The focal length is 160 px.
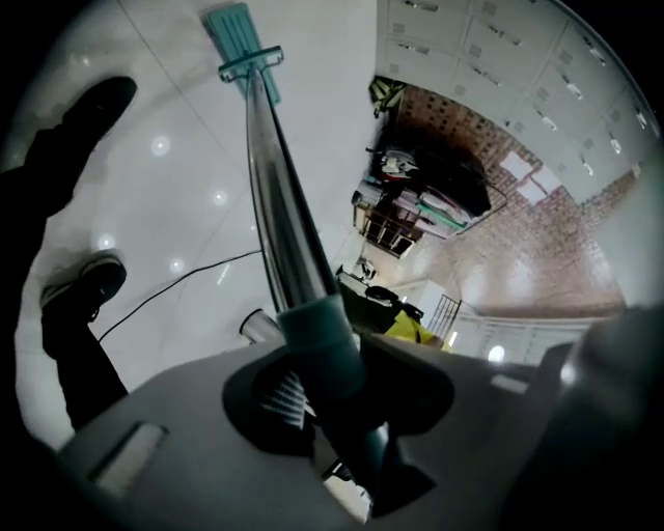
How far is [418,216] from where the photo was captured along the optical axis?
5.676 feet

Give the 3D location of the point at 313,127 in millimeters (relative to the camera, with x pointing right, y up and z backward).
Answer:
(-90, 629, -579)

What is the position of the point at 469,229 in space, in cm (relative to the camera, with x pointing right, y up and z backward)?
(196.4, 50.0, -182.1)

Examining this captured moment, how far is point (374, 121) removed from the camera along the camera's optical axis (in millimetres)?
1014

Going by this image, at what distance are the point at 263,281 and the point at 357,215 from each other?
147.6 centimetres

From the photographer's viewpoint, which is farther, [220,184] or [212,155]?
[220,184]

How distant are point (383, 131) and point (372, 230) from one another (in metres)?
1.491

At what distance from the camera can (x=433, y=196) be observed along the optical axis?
1.295 m

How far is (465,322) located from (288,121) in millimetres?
7369

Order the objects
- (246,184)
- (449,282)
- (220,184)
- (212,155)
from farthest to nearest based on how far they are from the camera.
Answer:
1. (449,282)
2. (246,184)
3. (220,184)
4. (212,155)

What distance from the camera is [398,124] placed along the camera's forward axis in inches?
47.12

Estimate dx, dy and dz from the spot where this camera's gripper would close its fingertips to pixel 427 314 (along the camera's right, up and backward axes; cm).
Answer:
(267.1, -138.6, -383.4)

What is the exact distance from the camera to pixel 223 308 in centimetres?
67.2

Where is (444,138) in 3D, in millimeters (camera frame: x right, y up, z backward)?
(1033, 1174, -1037)

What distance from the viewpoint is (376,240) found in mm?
2774

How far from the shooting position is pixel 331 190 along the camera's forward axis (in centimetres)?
109.6

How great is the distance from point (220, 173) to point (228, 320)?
2.444 ft

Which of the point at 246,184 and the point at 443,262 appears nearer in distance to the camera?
the point at 246,184

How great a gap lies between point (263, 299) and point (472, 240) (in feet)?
9.337

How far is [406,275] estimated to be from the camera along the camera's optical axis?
5.153m

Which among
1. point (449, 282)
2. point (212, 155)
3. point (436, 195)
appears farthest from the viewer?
point (449, 282)

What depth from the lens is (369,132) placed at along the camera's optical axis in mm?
1071

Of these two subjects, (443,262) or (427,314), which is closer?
(443,262)

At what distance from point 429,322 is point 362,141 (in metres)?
4.608

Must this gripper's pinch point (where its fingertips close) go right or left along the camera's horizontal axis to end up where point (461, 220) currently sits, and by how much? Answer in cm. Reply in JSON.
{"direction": "right", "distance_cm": 127.9}

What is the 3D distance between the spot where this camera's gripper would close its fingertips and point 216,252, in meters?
0.599

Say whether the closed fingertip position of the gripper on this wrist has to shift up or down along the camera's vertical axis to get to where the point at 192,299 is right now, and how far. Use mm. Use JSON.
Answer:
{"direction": "down", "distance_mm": 81}
